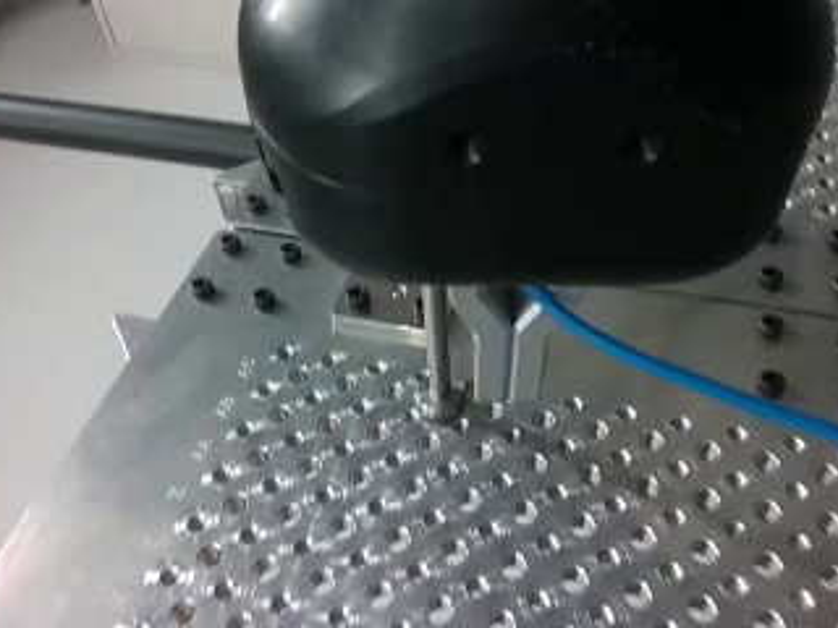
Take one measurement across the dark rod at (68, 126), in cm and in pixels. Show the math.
Real size ≈ 2.6 cm
Endpoints: (66, 145), (71, 103)
Size in the image = √((71 - 66)² + (145 - 103)²) = 42 px
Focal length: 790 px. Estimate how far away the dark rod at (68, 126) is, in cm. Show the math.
Depth = focal length · real size / size in the image = 790 · 2.6 / 42 = 48.9 cm
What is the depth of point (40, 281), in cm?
139.6
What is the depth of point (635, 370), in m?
0.315
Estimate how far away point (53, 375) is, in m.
1.264
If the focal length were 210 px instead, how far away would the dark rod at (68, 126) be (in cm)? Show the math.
Depth = focal length · real size / size in the image = 210 · 2.6 / 42 = 13.0 cm
